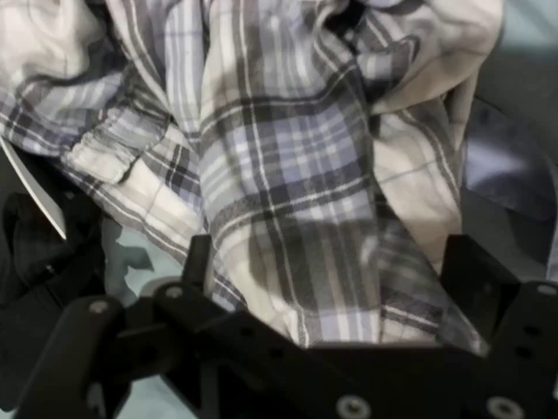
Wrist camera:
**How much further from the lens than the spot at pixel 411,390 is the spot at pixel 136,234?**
9.5 inches

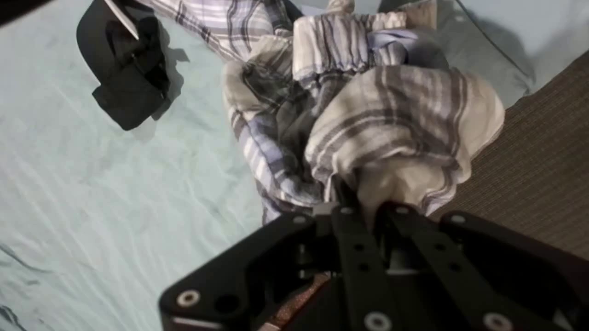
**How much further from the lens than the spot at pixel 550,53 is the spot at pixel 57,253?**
19.0 inches

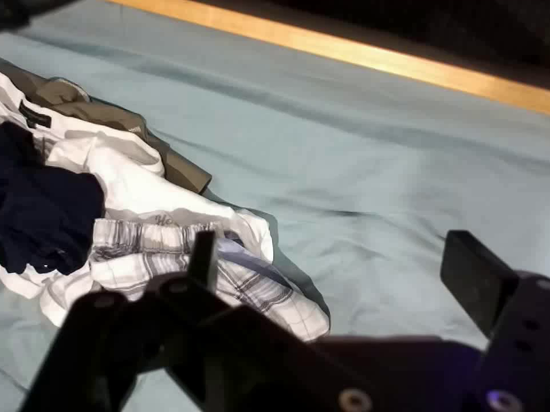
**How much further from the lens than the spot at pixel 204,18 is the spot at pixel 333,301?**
5.9 inches

